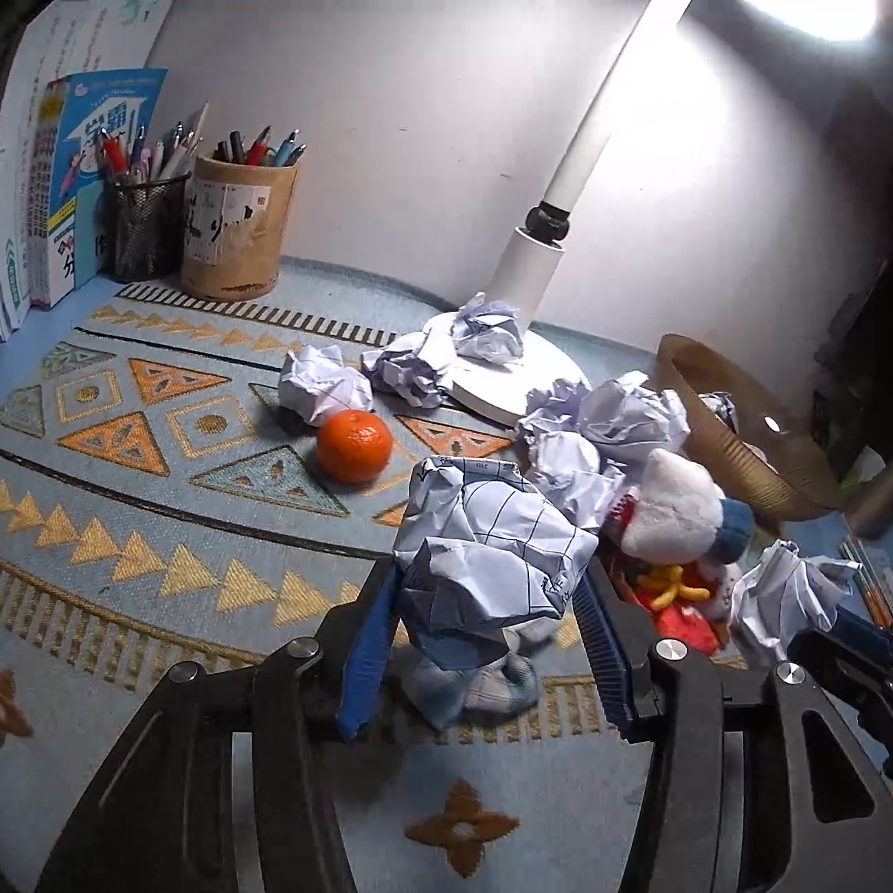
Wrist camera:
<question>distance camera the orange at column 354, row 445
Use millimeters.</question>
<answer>203 millimeters.</answer>
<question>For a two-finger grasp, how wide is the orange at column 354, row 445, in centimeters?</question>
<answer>3.9 centimeters.</answer>
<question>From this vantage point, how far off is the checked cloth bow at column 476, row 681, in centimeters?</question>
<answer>15.1 centimeters.</answer>
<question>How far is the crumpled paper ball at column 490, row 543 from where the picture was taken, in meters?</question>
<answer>0.105 meters.</answer>
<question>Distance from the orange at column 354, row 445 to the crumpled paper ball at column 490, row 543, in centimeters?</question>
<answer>12.1 centimeters.</answer>
